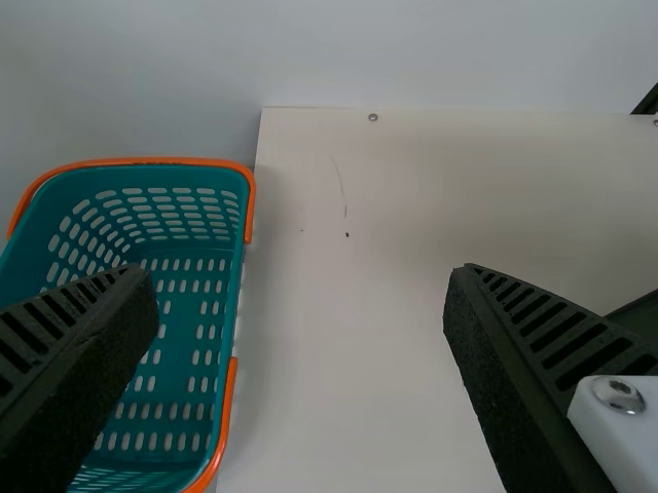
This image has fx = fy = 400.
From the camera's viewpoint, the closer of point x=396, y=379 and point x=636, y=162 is point x=396, y=379.
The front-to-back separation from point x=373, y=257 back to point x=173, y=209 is 9.0cm.
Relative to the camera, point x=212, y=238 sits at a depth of 65.0cm.
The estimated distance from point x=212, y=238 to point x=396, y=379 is 37.3cm.
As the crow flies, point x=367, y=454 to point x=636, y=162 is 55.3cm.
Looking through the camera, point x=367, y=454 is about 39.8cm away.
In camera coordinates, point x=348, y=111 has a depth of 62.2cm.
